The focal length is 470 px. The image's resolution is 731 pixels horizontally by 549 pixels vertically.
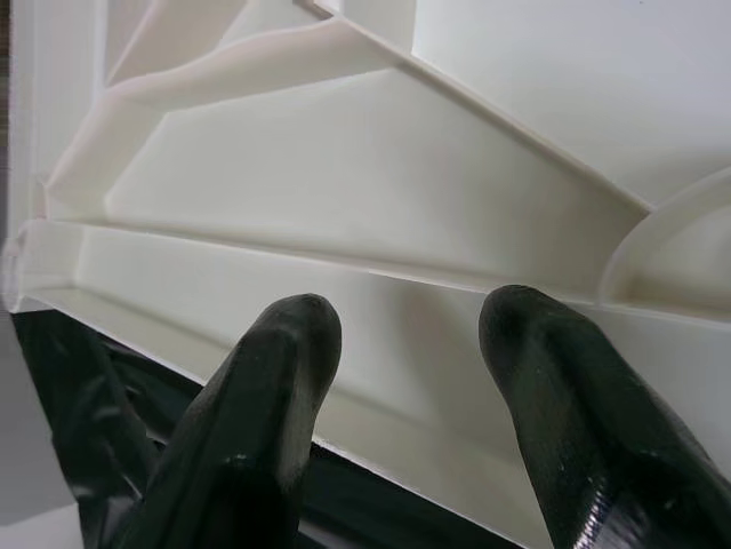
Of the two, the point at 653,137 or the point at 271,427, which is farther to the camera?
the point at 653,137

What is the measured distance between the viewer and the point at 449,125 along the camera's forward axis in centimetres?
12.2

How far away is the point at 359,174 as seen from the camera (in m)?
0.142

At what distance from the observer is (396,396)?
0.132 m

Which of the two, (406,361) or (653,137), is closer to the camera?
(653,137)

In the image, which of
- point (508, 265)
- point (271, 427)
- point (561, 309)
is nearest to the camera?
point (271, 427)

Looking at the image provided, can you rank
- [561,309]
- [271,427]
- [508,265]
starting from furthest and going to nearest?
[508,265] → [561,309] → [271,427]

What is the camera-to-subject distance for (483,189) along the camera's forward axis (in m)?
0.117

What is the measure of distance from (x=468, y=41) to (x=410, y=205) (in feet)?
0.144

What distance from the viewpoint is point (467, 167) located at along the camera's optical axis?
0.389 feet

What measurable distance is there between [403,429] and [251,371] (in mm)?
71

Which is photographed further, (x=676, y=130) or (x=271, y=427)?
(x=676, y=130)

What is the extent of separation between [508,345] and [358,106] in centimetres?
8.9

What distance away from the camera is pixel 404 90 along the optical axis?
130 millimetres

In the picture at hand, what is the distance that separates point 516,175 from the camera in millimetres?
113

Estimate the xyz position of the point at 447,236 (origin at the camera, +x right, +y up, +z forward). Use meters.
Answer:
(0.021, 0.010, 0.125)

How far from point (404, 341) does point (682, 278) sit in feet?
0.227

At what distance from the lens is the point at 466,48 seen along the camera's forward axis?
0.383 ft

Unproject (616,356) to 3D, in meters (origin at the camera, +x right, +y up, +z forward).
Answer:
(0.036, -0.012, 0.067)

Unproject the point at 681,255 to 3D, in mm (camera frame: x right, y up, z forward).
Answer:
(59, 3, 87)

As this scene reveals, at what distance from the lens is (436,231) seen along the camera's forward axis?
12.7 cm

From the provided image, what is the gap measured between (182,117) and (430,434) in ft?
0.525

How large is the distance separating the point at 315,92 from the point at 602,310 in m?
0.107
